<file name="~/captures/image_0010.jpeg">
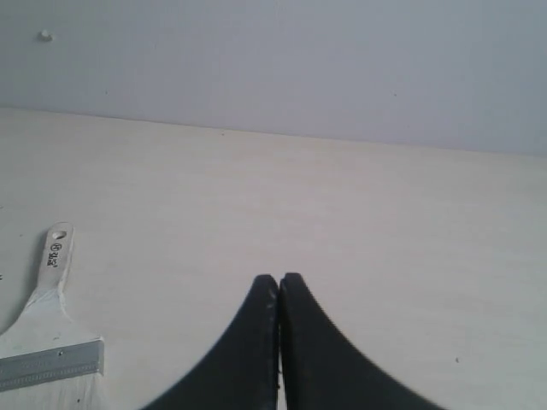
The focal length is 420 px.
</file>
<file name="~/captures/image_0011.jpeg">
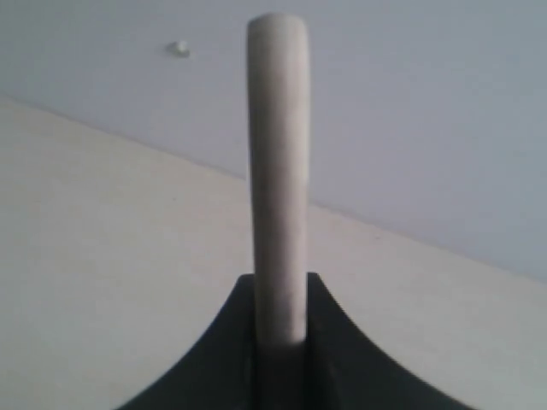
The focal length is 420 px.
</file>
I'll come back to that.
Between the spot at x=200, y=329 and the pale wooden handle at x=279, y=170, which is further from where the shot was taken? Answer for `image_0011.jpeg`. the spot at x=200, y=329
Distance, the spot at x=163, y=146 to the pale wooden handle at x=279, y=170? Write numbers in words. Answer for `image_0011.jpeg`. four hundred fifty-two millimetres
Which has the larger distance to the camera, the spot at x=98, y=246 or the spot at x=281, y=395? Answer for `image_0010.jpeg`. the spot at x=98, y=246
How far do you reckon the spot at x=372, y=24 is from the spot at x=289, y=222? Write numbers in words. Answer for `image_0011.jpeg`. three hundred sixty-three millimetres
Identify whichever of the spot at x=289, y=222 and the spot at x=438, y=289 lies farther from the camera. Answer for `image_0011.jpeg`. the spot at x=438, y=289
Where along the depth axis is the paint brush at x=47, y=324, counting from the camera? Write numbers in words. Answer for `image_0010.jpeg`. three hundred thirty-four millimetres
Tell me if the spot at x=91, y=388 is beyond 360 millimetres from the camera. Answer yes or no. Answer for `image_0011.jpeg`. no
